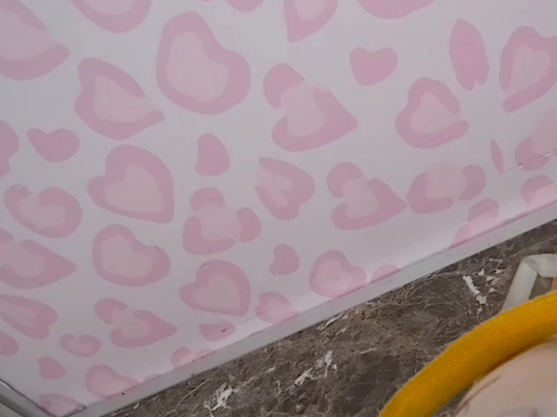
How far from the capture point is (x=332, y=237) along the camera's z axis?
52.0cm

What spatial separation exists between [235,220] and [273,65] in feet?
0.47

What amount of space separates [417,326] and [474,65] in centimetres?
21.5

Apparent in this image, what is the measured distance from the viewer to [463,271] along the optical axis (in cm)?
47.0

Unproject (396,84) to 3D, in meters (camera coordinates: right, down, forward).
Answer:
(0.099, -0.095, 0.436)

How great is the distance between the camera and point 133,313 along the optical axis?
1.899 ft

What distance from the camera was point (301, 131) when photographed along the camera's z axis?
0.46m

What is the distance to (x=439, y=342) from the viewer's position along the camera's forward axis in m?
0.43

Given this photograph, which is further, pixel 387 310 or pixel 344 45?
pixel 387 310

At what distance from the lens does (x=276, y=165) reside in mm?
480

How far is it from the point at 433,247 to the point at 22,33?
1.243 feet

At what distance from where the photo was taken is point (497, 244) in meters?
0.47

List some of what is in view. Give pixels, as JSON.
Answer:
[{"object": "yellow handle", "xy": [447, 392]}]

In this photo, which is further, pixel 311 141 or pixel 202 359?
pixel 202 359

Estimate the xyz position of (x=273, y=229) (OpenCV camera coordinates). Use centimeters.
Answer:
(-0.2, 2.1, 51.7)

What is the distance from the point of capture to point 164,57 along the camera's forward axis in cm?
43.5

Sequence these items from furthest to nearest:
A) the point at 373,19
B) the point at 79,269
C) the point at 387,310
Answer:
the point at 79,269
the point at 387,310
the point at 373,19

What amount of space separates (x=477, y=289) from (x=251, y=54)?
0.869ft
